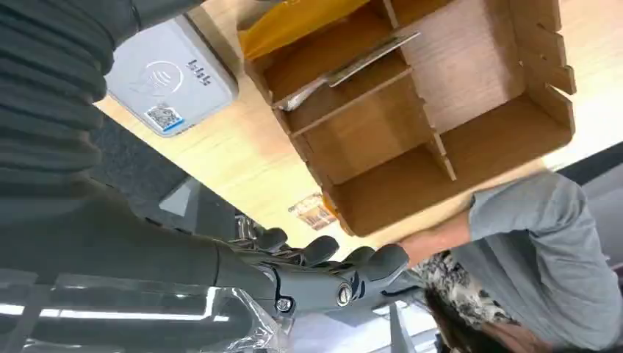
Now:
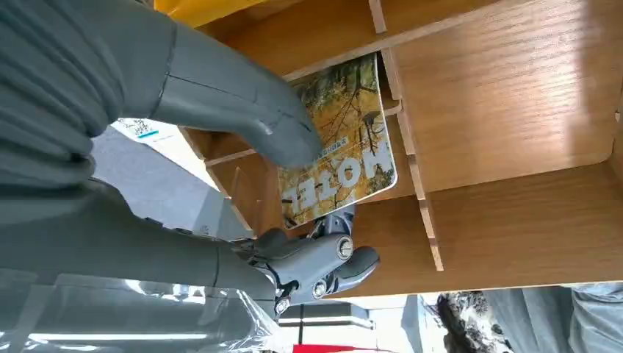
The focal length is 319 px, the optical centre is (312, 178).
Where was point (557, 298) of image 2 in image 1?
[521, 247]
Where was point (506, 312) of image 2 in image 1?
[486, 276]
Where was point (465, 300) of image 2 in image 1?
[449, 280]
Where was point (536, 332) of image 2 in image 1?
[515, 282]
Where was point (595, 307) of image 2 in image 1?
[550, 238]
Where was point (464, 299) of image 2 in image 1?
[448, 280]
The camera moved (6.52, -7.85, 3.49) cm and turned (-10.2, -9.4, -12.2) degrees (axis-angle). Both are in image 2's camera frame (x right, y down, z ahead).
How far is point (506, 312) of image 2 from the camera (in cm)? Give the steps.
Same point in image 1: (486, 276)
Lens distortion: small
Without the rotation = (486, 276) rotated by (10.2, 9.4, 12.2) degrees = (528, 265)
Shift in y = 265 − 312 = -47 px
Pixels from centre = 265 − 178 = 87 px
Depth = (focal length × move down − pixels from centre × move ahead) / shift = (319 × (-7.85) − 87 × 3.49) / (-47) = (-2504.15 − 303.63) / (-47) = -2807.78 / (-47) = 59.7 cm
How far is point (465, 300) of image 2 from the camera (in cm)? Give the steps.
Same point in image 1: (449, 280)
Lens distortion: small
Without the rotation = (449, 280) rotated by (10.2, 9.4, 12.2) degrees = (487, 259)
Shift in y = 259 − 300 = -41 px
Pixels from centre = 259 − 178 = 81 px
Depth = (focal length × move down − pixels from centre × move ahead) / shift = (319 × (-7.85) − 81 × 3.49) / (-41) = (-2504.15 − 282.69) / (-41) = -2786.84 / (-41) = 68.0 cm
